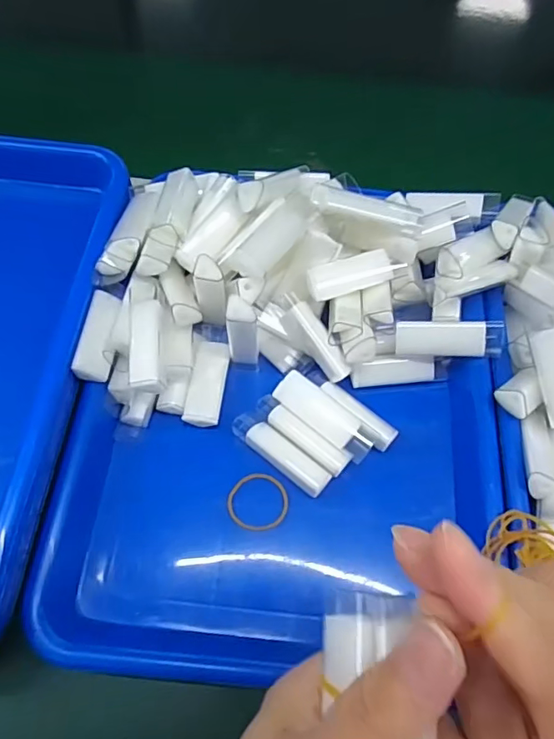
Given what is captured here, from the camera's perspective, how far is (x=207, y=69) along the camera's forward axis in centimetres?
120.4

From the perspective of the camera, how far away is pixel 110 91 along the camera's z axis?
45.77 inches

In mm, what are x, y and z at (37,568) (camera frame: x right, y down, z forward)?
(-125, 104, 275)

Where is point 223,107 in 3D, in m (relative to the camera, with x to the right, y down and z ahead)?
(-0.126, -0.614, 1.229)

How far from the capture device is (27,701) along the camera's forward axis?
1.887 feet

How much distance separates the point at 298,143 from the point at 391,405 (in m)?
1.05

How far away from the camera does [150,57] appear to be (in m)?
1.18

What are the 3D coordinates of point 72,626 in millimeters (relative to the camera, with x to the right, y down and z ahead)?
(-105, 132, 269)

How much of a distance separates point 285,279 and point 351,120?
1.00 meters

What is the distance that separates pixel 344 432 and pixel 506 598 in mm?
177

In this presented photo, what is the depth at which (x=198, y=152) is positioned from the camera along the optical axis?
1279mm

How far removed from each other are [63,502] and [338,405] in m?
0.17

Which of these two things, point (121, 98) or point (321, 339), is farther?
point (121, 98)

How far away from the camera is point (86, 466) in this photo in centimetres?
30.6

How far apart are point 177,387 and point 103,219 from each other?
128 millimetres

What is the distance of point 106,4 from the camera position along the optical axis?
106.9 cm

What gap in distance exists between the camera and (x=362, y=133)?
3.936 ft

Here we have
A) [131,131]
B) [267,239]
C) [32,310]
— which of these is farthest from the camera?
[131,131]

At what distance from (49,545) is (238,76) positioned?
1.21 metres

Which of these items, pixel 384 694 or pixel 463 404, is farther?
pixel 463 404

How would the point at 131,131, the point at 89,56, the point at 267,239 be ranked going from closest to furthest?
1. the point at 267,239
2. the point at 89,56
3. the point at 131,131

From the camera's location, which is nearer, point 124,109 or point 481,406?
point 481,406

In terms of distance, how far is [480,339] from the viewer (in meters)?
0.33
